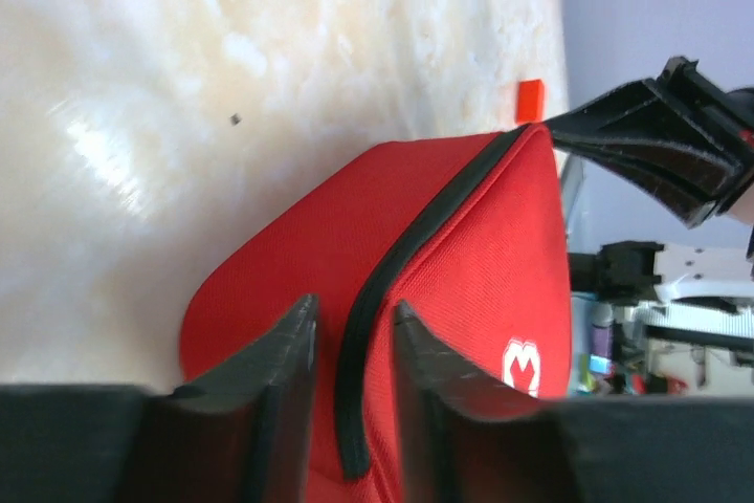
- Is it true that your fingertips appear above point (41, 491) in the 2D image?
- Yes.
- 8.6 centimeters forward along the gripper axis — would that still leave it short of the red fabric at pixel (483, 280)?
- no
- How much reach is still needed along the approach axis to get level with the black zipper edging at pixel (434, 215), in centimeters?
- Still 4.7 centimeters.
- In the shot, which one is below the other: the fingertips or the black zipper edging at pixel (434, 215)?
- In the shot, the fingertips are below the black zipper edging at pixel (434, 215).
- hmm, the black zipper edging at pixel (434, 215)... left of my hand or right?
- Right.
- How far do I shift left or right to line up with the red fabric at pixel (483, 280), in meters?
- Approximately 0.060 meters right.
